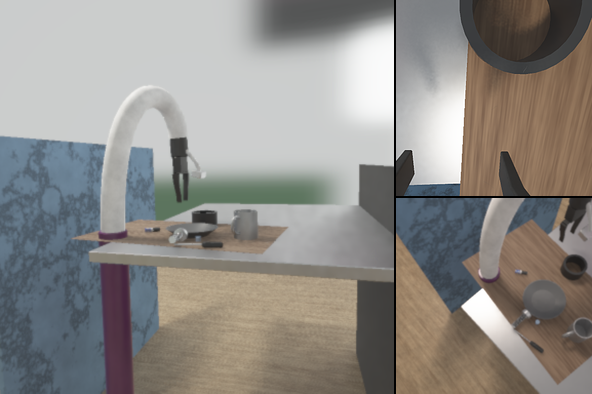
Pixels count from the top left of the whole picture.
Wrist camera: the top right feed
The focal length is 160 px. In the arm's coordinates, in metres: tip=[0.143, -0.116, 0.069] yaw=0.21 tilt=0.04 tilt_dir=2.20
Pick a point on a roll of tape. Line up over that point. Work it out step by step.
Roll of tape: pixel (554, 44)
Where the gripper would land: (465, 119)
Gap right in the image ≈ 0.076 m
Gap up in the image ≈ 0.081 m
Image right, in the arm's axes = (cos(yaw), sin(yaw)) = (cos(0.21), sin(0.21)) = (0.978, 0.208)
Image up, in the arm's axes = (-sin(yaw), cos(yaw)) = (-0.208, 0.978)
Move = gap right · image right + gap up · image up = 0.076 · (0.978, 0.208) + 0.081 · (-0.208, 0.978) = (0.057, 0.095) m
Goal = tip + move = (0.143, -0.116) + (0.057, 0.095) = (0.200, -0.021) m
Distance to move = √(0.057² + 0.095²) = 0.111 m
Lined up before moving (within 0.02 m)? 0.111 ≥ 0.02, so no
